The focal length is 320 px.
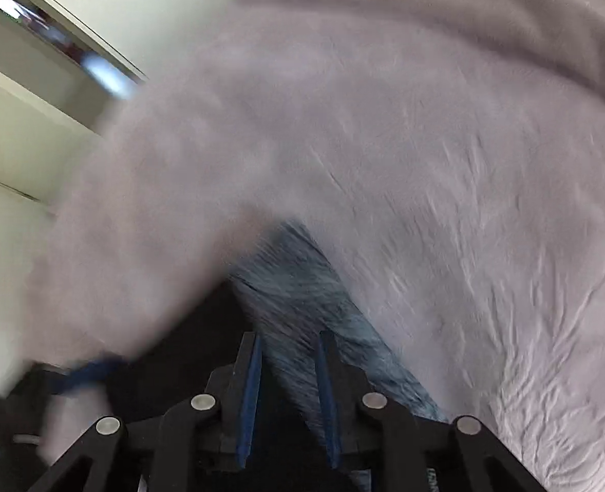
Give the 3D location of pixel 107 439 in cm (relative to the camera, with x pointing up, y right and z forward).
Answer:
(-4.9, -5.0, 5.7)

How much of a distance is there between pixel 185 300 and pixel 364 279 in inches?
3.96

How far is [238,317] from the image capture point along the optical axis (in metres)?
0.15

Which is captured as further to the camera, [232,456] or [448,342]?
[448,342]

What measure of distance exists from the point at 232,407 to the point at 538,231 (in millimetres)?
139

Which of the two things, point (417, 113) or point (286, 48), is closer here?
point (417, 113)

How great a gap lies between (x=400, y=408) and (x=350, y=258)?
78 millimetres

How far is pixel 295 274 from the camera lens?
14.7 cm

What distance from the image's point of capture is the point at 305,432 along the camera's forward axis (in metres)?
0.13

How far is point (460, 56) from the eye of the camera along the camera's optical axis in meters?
0.14

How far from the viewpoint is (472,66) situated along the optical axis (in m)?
0.14

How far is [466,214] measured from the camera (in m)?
0.12

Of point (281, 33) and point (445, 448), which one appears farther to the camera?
point (281, 33)

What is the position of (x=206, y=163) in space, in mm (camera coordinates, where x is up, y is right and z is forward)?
(53, -61, 189)

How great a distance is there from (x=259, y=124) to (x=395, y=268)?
4.63 inches

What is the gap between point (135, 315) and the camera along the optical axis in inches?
7.10

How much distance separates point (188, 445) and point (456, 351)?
0.11 metres

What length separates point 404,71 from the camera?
154mm

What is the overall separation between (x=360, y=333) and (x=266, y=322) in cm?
4.5

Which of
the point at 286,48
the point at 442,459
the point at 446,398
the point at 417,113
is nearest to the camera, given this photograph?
the point at 442,459

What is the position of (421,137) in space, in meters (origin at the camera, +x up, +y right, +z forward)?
(0.054, 0.059, 0.141)

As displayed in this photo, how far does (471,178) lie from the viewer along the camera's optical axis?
0.419 ft

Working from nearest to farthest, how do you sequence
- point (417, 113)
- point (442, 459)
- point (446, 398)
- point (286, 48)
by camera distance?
1. point (442, 459)
2. point (446, 398)
3. point (417, 113)
4. point (286, 48)
